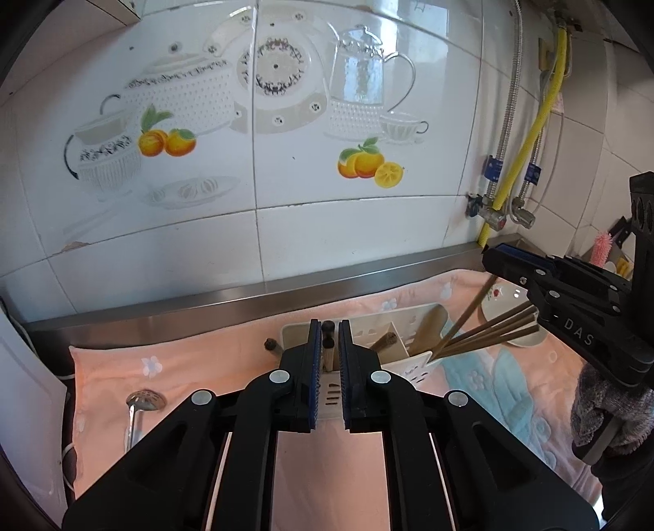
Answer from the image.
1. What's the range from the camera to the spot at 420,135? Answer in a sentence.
The range from the camera to the spot at 420,135 is 29.4 cm.
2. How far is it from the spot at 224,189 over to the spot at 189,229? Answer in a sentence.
The distance of the spot at 224,189 from the spot at 189,229 is about 6.4 cm.
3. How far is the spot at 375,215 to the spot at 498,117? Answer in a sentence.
Measured point to point, the spot at 375,215 and the spot at 498,117 are 30.1 cm apart.
